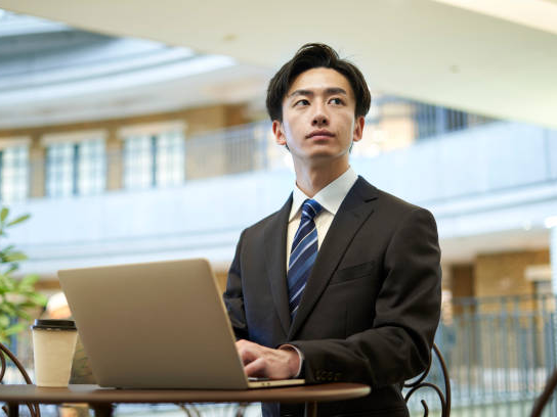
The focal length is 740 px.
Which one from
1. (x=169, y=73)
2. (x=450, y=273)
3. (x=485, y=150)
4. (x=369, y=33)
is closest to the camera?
(x=369, y=33)

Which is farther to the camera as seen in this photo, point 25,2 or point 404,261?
point 25,2

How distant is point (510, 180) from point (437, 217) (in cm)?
144

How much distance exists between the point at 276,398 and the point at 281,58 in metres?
4.66

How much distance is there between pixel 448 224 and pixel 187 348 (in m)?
10.8

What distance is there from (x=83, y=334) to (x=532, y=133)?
10.1 m

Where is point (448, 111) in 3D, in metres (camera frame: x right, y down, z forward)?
(2.90, -1.65, 12.60)

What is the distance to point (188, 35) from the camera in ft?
16.5

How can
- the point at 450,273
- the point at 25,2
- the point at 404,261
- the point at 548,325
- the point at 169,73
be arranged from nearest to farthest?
1. the point at 404,261
2. the point at 25,2
3. the point at 548,325
4. the point at 169,73
5. the point at 450,273

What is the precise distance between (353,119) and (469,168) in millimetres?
9978

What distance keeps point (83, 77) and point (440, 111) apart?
24.1 ft

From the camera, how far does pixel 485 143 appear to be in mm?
11289

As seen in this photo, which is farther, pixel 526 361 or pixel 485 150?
pixel 485 150

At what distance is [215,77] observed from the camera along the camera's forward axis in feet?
46.8

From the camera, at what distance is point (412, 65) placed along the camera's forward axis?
577cm

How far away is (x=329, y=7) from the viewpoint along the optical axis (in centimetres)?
459

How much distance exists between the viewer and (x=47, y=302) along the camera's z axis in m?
4.31

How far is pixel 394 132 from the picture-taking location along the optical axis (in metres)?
14.7

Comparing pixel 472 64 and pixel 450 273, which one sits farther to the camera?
pixel 450 273

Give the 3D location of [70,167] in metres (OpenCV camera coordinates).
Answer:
(-4.75, -0.95, 16.72)

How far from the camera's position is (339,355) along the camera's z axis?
1.48 metres

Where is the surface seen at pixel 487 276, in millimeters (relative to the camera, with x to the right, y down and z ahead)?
(4152, 1350, 14681)

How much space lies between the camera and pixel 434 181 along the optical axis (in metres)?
11.9
